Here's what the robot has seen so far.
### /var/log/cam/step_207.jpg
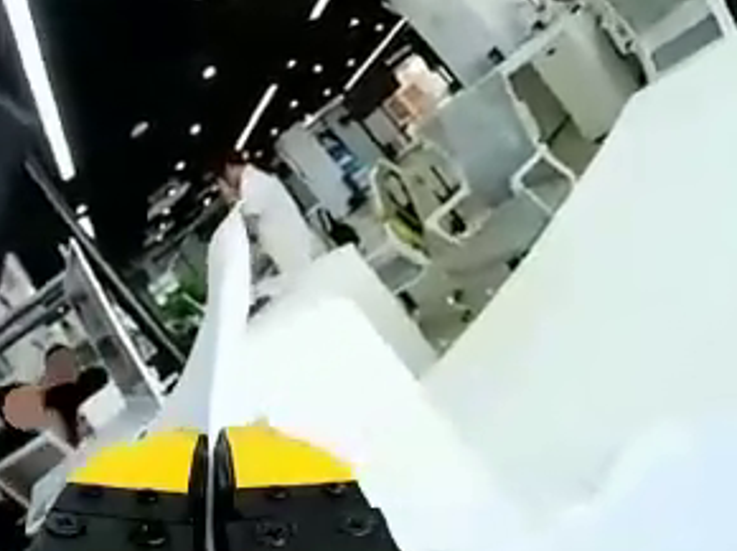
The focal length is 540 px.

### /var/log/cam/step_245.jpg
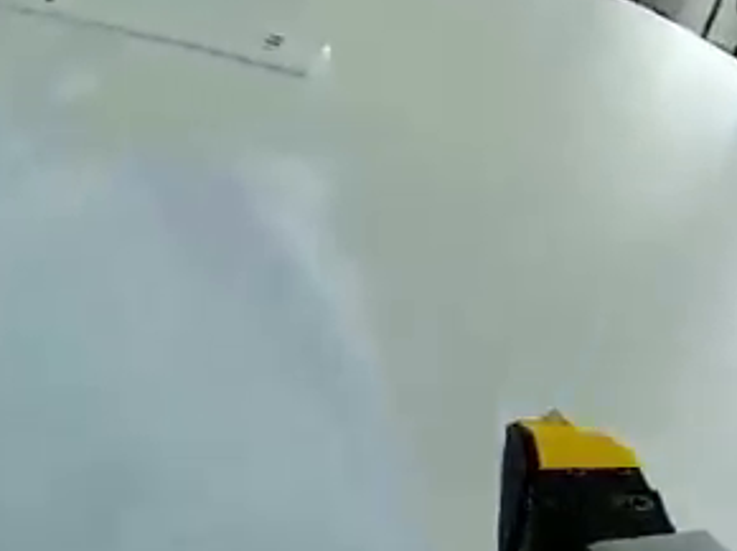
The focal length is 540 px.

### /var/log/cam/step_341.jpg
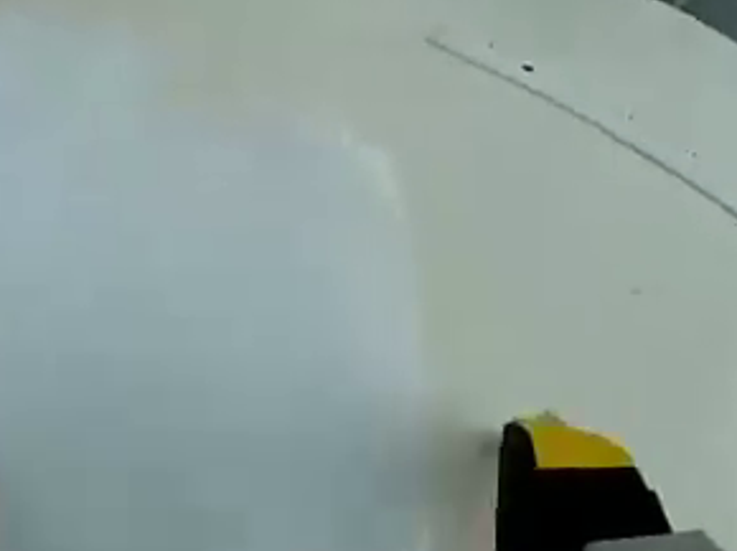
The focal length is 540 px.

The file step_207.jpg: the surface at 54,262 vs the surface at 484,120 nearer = the surface at 484,120
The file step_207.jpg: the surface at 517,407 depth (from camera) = 44 cm
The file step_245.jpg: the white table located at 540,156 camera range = 35 cm
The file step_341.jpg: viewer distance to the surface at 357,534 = 11 cm
